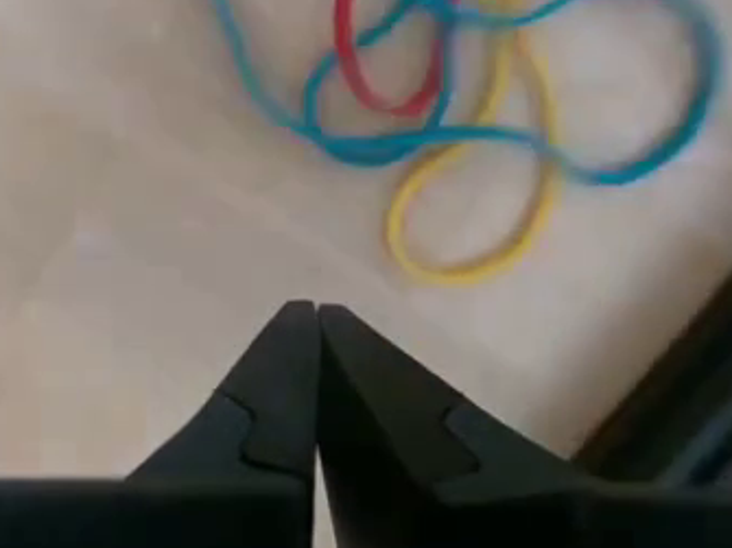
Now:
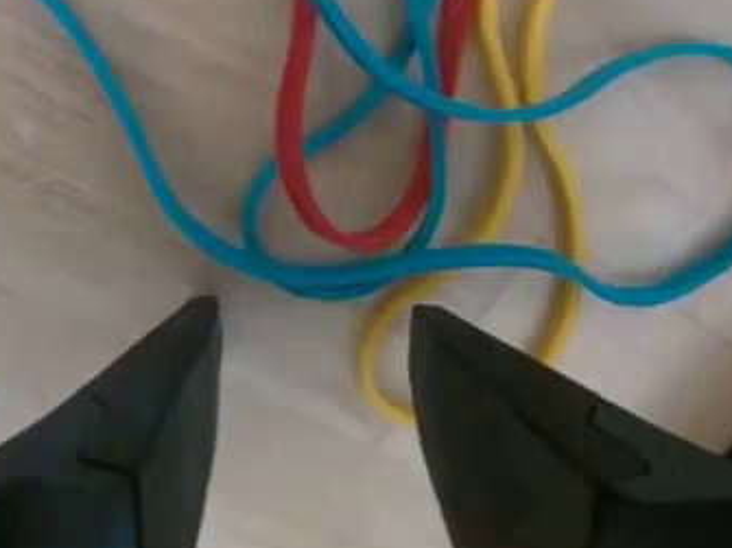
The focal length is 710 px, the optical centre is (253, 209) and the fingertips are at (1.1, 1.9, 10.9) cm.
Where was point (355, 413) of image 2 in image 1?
[379, 271]
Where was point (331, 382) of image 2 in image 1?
[362, 241]
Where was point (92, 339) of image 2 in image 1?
[190, 194]
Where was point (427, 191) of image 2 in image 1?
[437, 83]
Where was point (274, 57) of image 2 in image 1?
out of view
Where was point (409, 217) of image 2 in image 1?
[426, 101]
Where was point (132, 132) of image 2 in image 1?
[230, 35]
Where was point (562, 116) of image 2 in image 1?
[538, 25]
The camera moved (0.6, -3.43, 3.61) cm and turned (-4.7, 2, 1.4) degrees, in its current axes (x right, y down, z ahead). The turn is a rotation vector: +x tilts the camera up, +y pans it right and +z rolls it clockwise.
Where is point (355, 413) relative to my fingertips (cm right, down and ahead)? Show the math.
Match in image 1: (379, 271)
Lens distortion: small
Without the rotation = (379, 271) rotated by (4.7, -2, -1.4) degrees = (354, 210)
Shift in y = 210 − 413 = -203 px
Pixels from centre = 210 − 209 = 1 px
Depth = (focal length × move down − pixels from centre × move ahead) / shift = (710 × (-3.43) − 1 × 3.61) / (-203) = (-2435.3 − 3.61) / (-203) = -2438.91 / (-203) = 12.0 cm
Right of the camera = (x − centre x) × depth / focal length = (355 − 253) × 12.0 / 710 = 1.7 cm
Down from the camera = (y − centre y) × depth / focal length = (413 − 209) × 12.0 / 710 = 3.4 cm
Offset = (right, down, depth) − fingertips = (1.7, 3.4, 12.0) − (1.1, 1.9, 10.9) = (0.6, 1.5, 1.1) cm
Is that point where the fingertips would close? no
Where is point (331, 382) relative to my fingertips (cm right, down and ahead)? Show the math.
Match in image 1: (362, 241)
Lens distortion: small
Without the rotation = (362, 241) rotated by (4.7, -2, -1.4) degrees = (337, 180)
Shift in y = 180 − 382 = -202 px
Pixels from centre = 180 − 209 = -29 px
Depth = (focal length × move down − pixels from centre × move ahead) / shift = (710 × (-3.43) − (-29) × 3.61) / (-202) = (-2435.3 − (-104.69)) / (-202) = -2330.61 / (-202) = 11.5 cm
Right of the camera = (x − centre x) × depth / focal length = (331 − 253) × 11.5 / 710 = 1.3 cm
Down from the camera = (y − centre y) × depth / focal length = (382 − 209) × 11.5 / 710 = 2.8 cm
Offset = (right, down, depth) − fingertips = (1.3, 2.8, 11.5) − (1.1, 1.9, 10.9) = (0.2, 0.9, 0.6) cm
Is that point where the fingertips would close? maybe
